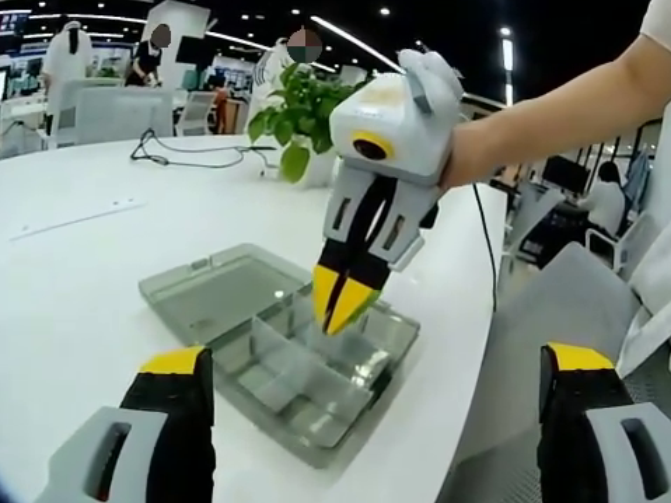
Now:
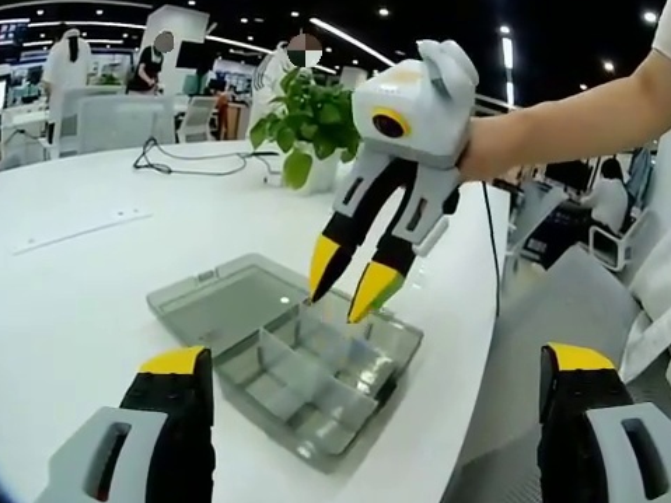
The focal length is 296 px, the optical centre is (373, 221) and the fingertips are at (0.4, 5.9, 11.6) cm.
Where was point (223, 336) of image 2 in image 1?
[215, 324]
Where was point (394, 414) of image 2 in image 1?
[389, 407]
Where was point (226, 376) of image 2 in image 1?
[217, 365]
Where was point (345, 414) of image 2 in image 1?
[339, 408]
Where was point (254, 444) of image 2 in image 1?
[243, 437]
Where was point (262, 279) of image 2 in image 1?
[257, 269]
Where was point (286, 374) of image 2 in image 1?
[279, 365]
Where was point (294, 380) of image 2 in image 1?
[287, 371]
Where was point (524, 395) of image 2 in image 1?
[523, 394]
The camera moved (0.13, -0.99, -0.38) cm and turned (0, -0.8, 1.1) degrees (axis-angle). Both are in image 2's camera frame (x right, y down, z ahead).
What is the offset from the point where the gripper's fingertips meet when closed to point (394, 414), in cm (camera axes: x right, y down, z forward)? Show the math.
Match in image 1: (389, 407)
Lens distortion: too large to triangulate
Depth by eye: about 22.0 cm
Right of the camera: about 1.8 cm
Down from the camera: about 17.0 cm
Offset = (right, down, depth) - fingertips = (1.8, 17.0, 22.0) - (0.4, 5.9, 11.6) = (1.4, 11.1, 10.4) cm
Would closing now pinch that exact spot? no
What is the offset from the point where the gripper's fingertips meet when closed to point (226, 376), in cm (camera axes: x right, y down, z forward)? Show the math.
Match in image 1: (217, 365)
Lens distortion: too large to triangulate
Depth by eye: about 17.0 cm
Right of the camera: about -10.5 cm
Down from the camera: about 11.0 cm
Offset = (right, down, depth) - fingertips = (-10.5, 11.0, 17.0) - (0.4, 5.9, 11.6) = (-10.9, 5.1, 5.4) cm
Would closing now pinch that exact spot? no
